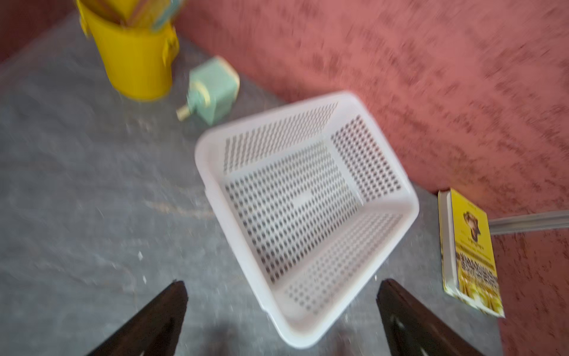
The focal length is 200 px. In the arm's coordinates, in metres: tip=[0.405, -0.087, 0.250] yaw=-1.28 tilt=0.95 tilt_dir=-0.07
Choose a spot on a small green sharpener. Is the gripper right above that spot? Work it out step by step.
Small green sharpener: pixel (214, 89)
Where the gripper would land: (211, 273)
Gap right in the image ≈ -0.038 m
Gap up in the image ≈ 0.243 m
Image right, in the arm's axes = (cos(yaw), sin(yaw)) = (cos(-1.28), sin(-1.28)) = (0.287, -0.958)
Image up, in the arm's axes = (-sin(yaw), cos(yaw)) = (0.958, 0.287)
Move = gap right * image right + gap up * image up = -0.038 * (0.287, -0.958) + 0.243 * (0.958, 0.287) = (0.222, 0.106) m
Target = tip + move = (0.405, -0.087) + (0.222, 0.106) = (0.627, 0.019) m
Distance to move = sqrt(0.222^2 + 0.106^2) = 0.246 m
Lined up (within 0.02 m)? 0.246 >= 0.02, so no
